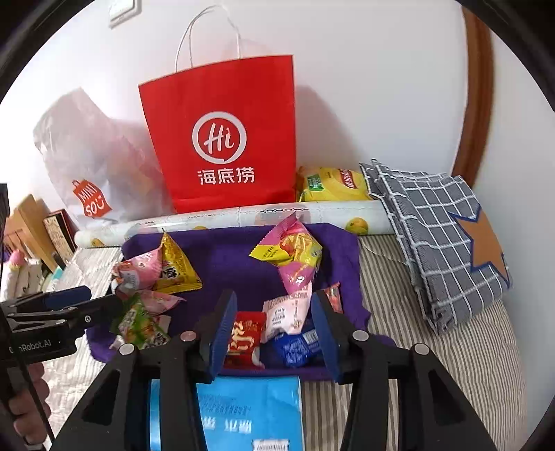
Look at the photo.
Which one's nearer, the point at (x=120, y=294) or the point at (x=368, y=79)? The point at (x=120, y=294)
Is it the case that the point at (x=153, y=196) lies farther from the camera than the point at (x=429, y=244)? Yep
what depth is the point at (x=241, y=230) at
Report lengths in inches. 12.4 inches
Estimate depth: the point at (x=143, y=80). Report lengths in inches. 11.1 inches
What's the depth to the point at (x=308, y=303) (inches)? 7.9 inches
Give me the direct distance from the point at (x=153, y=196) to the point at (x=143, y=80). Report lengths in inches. 10.2 inches
